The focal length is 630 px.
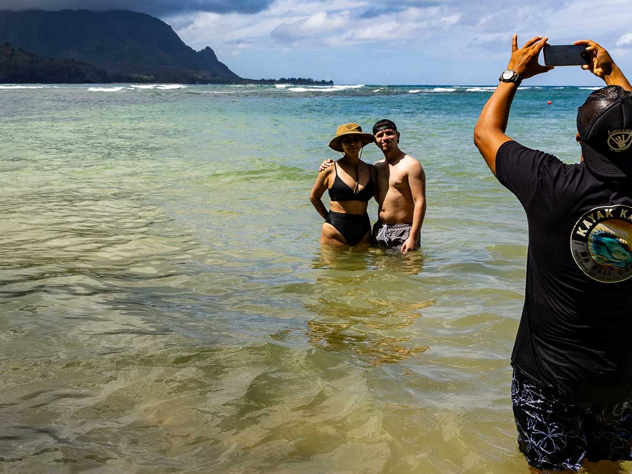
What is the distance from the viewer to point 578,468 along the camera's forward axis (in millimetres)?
2635

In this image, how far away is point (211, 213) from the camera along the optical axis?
9.67m

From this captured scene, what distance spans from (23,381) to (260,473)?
1723 millimetres

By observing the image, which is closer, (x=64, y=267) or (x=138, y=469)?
(x=138, y=469)

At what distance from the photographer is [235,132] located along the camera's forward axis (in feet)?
76.2

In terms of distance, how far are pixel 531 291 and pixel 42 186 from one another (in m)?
10.8

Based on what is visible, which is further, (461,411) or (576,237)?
(461,411)

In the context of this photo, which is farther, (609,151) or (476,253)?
(476,253)

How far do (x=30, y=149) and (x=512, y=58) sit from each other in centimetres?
1707

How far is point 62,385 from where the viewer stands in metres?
3.84

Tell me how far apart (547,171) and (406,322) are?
2984mm

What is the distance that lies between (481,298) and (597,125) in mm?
3605

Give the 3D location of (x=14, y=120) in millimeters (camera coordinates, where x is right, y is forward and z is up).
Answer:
(-12549, 26894, 4841)

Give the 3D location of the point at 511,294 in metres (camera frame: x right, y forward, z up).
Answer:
(1.78, 5.70, -0.52)

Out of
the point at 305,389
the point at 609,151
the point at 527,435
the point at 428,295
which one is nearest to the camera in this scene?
the point at 609,151

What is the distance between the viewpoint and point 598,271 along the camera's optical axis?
7.57 ft

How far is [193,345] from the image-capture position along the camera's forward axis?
14.9ft

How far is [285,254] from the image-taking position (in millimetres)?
7366

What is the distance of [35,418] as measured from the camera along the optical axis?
3431 millimetres

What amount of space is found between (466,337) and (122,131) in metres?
20.7

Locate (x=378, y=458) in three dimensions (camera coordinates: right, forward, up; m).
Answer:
(0.32, 3.21, -1.12)

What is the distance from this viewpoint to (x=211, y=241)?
311 inches

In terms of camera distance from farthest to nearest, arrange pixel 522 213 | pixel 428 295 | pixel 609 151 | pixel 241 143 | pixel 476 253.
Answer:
1. pixel 241 143
2. pixel 522 213
3. pixel 476 253
4. pixel 428 295
5. pixel 609 151
